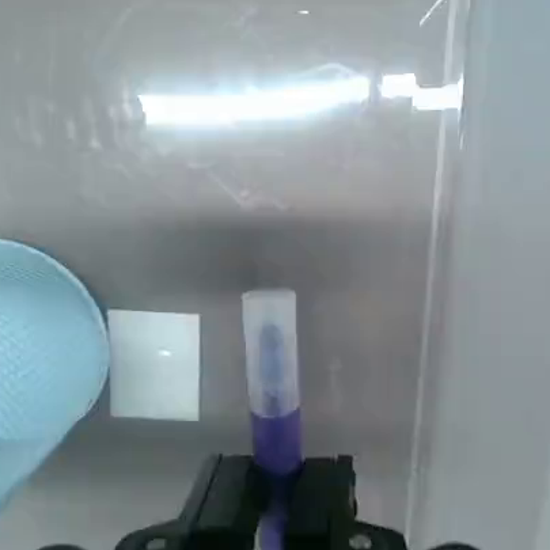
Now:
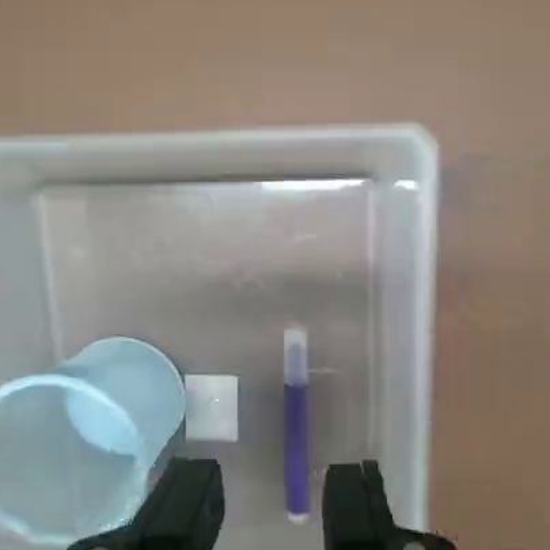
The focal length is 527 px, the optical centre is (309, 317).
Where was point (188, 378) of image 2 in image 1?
[114, 315]
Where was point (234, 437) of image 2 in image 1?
[193, 416]
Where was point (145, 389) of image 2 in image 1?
[19, 328]
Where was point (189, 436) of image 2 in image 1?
[118, 412]
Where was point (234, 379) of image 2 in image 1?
[193, 321]
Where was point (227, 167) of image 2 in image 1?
out of view
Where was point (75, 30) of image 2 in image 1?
out of view
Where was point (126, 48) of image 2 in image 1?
out of view
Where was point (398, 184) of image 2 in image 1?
out of view
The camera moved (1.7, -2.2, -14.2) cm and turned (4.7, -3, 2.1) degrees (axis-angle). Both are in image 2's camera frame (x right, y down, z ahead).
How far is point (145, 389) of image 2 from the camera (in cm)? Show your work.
In image 1: (19, 328)
Lens distortion: small
With the camera's turn undone = (19, 328) rotated by (-4.7, 3, -2.1) degrees = (54, 380)
Parallax in x = 54 - 145 = -91 px
Pixels from centre = 54 - 309 = -255 px
Depth = (focal length * move right - pixels from centre * move ahead) / parallax = (527 * 1.7 - (-255) * (-14.2)) / (-91) = (895.9 - 3621) / (-91) = -2725.1 / (-91) = 29.9 cm
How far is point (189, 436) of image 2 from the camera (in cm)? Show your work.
In image 1: (118, 412)
Lens distortion: small
With the camera's turn undone = (118, 412) rotated by (-4.7, 3, -2.1) degrees = (150, 462)
Parallax in x = 150 - 189 = -39 px
Pixels from centre = 150 - 309 = -159 px
Depth = (focal length * move right - pixels from centre * move ahead) / parallax = (527 * 1.7 - (-159) * (-14.2)) / (-39) = (895.9 - 2257.8) / (-39) = -1361.9 / (-39) = 34.9 cm
